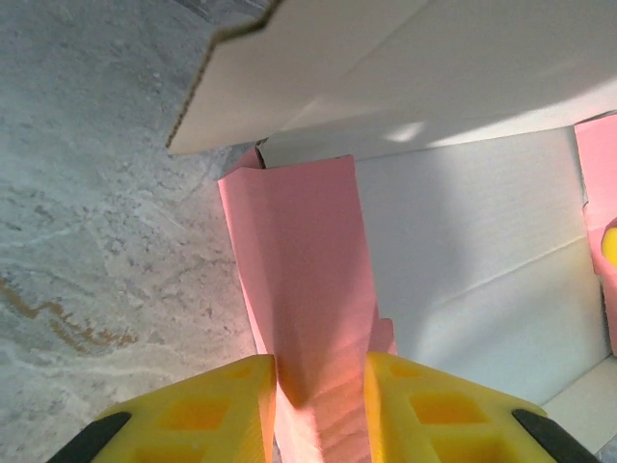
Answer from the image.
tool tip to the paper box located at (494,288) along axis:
7.9 cm
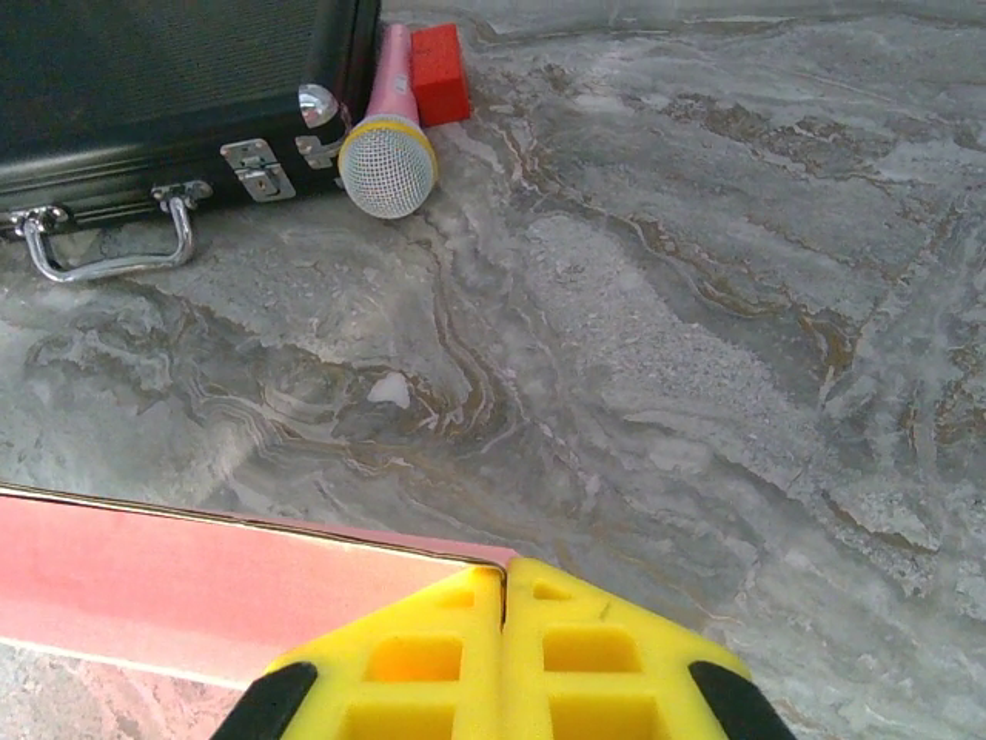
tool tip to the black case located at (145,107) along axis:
28.9 cm
